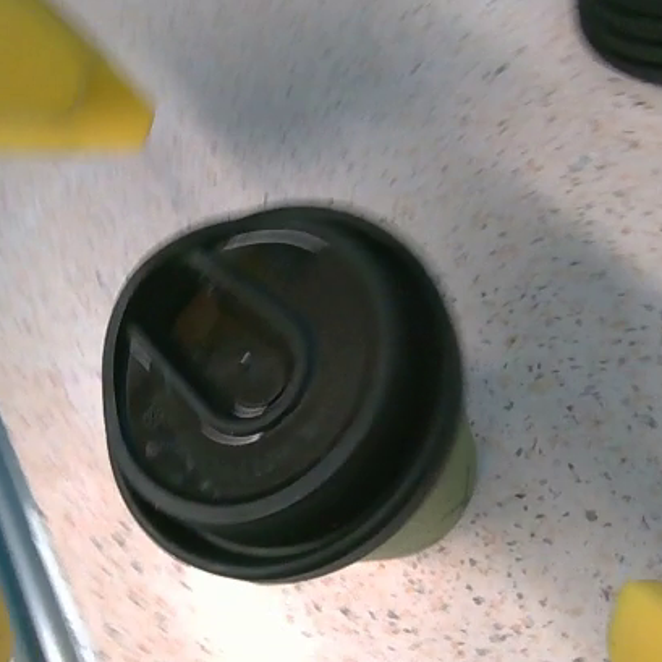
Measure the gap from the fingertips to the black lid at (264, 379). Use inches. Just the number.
2.1
